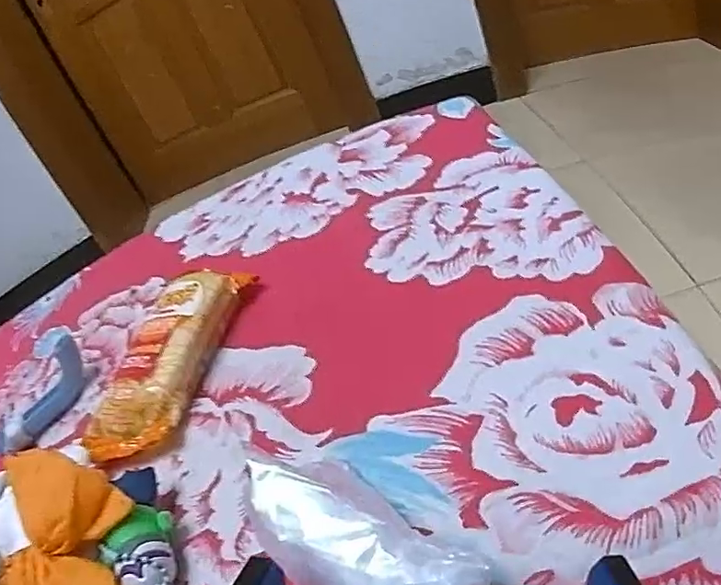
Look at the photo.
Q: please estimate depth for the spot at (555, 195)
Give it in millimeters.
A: 238 mm
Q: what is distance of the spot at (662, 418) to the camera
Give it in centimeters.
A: 14.0 cm
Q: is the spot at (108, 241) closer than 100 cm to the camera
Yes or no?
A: no
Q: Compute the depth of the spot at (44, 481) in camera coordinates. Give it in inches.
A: 6.3 in
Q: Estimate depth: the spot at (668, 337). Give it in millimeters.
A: 160 mm
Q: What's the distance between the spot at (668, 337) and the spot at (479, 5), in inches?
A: 62.1 in
